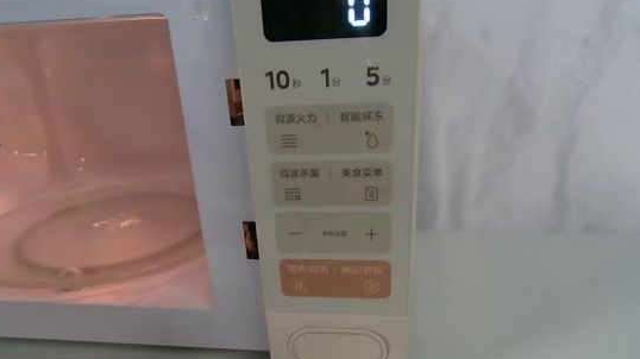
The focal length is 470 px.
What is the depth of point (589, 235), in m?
0.471
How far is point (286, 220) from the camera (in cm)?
23.7
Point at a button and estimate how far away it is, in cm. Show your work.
Pixel: (337, 348)
Edges: (288, 347), (388, 349)
Apparent size = sqrt((388 - 288)^2 + (349 - 347)^2) = 100 px
Actual size ≈ 5.7 cm
Distance = focal length * actual size / apparent size = 470 * 5.7 / 100 = 26.8 cm
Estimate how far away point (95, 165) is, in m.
0.590
